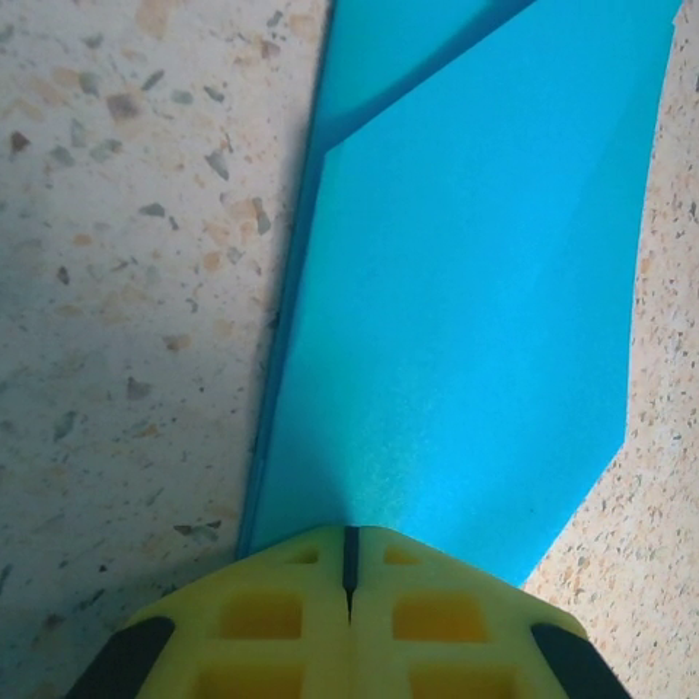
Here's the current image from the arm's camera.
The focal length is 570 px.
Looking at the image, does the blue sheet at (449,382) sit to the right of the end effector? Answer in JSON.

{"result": true}

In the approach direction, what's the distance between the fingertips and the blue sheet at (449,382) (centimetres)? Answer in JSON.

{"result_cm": 2.1}

